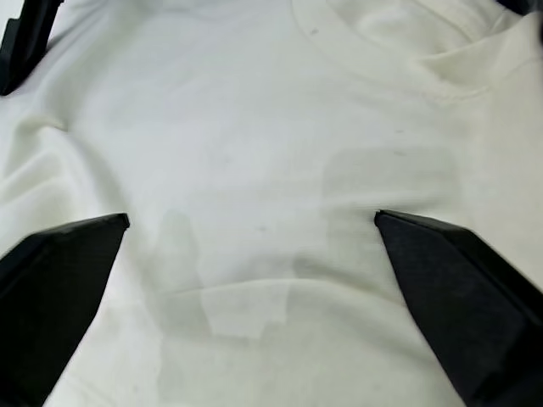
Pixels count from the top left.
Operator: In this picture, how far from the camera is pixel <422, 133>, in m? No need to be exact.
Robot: about 0.11 m
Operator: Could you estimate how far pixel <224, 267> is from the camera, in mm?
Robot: about 115 mm
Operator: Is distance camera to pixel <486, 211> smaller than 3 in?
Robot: no
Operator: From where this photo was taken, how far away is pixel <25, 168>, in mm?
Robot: about 152 mm
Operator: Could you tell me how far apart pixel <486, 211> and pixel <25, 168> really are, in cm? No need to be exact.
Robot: about 24 cm
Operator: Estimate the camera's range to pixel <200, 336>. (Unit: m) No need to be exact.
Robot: about 0.11 m
